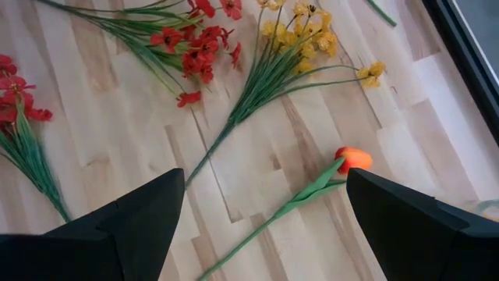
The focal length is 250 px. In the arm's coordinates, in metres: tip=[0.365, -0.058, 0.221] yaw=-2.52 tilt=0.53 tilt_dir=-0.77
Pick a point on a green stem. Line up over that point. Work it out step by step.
Green stem: pixel (215, 268)
Spot straight below the gripper: (273, 180)
Error right in the image ≈ -0.075 m
Error up in the image ≈ -0.113 m
Image right, in the arm's axes = (cos(yaw), sin(yaw)) = (cos(-2.52), sin(-2.52)) = (-0.813, -0.582)
Image up, in the arm's axes = (-sin(yaw), cos(yaw)) = (0.582, -0.813)
Move = error right * image right + error up * image up = -0.075 * (-0.813, -0.582) + (-0.113) * (0.582, -0.813) = (-0.005, 0.136) m
New position = tip + move = (0.365, -0.058) + (-0.005, 0.136) = (0.360, 0.078) m
Distance to move = sqrt((-0.005)^2 + 0.136^2) = 0.136 m
Lined up before moving (within 0.02 m)? 0.136 >= 0.02, so no
